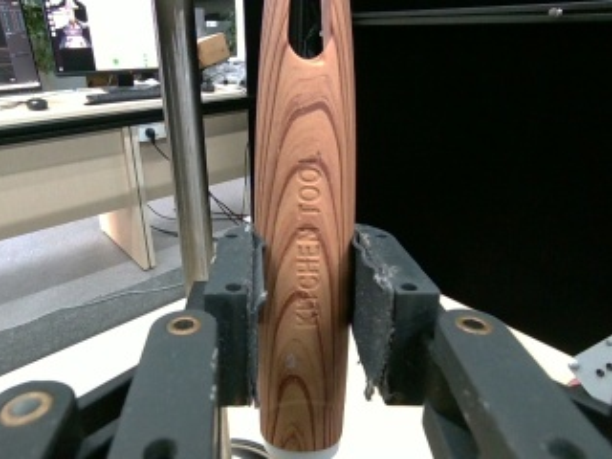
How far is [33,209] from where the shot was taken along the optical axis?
154.5 cm

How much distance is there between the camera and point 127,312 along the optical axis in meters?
1.782

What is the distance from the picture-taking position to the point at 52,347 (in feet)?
5.099

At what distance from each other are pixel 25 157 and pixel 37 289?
731 mm

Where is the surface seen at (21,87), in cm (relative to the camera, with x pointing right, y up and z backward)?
(-127.3, 64.0, -174.5)

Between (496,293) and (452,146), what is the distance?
0.451 metres

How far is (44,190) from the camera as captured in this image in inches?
61.11

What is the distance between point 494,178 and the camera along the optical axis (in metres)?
1.194

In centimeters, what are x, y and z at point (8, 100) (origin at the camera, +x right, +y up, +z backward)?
(-122.2, 53.2, -159.5)

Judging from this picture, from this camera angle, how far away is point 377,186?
1499 mm

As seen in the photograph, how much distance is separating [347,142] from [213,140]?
1.990 meters

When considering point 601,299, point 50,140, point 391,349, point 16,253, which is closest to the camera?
point 391,349

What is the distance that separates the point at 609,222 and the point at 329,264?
1165 millimetres

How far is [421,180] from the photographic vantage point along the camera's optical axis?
4.477ft

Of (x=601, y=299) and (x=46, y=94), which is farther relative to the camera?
(x=46, y=94)

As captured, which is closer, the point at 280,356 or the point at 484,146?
the point at 280,356

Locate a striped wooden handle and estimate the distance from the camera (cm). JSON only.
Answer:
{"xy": [305, 238], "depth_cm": 9.6}

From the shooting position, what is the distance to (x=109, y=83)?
6.765 ft
